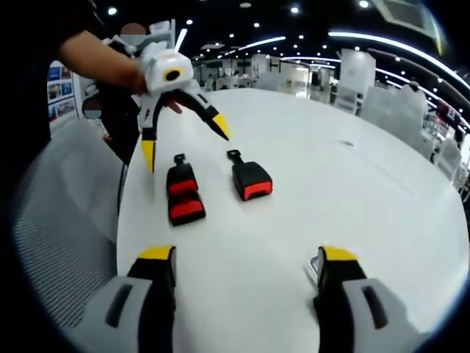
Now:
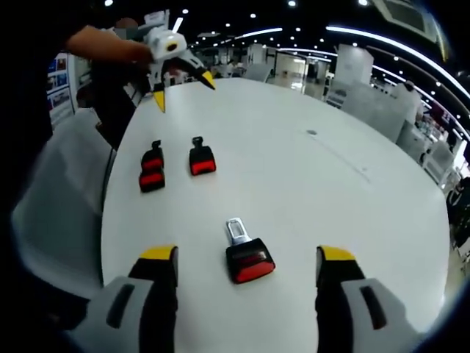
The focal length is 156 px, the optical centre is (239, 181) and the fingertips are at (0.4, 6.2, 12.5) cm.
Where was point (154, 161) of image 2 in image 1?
[186, 181]
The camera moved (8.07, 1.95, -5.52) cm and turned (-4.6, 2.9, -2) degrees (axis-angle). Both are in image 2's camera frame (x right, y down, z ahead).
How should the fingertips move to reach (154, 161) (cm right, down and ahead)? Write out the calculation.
Same point in image 1: (186, 181)
Lens distortion: too large to triangulate
Depth ≈ 28.2 cm
Right of the camera ≈ -17.4 cm
Down from the camera ≈ -4.0 cm
From the fingertips = (right, down, depth) - fingertips = (-17.4, -4.0, 28.2) - (0.4, 6.2, 12.5) = (-17.8, -10.2, 15.7) cm
If I closed now, would that point be between the fingertips? no
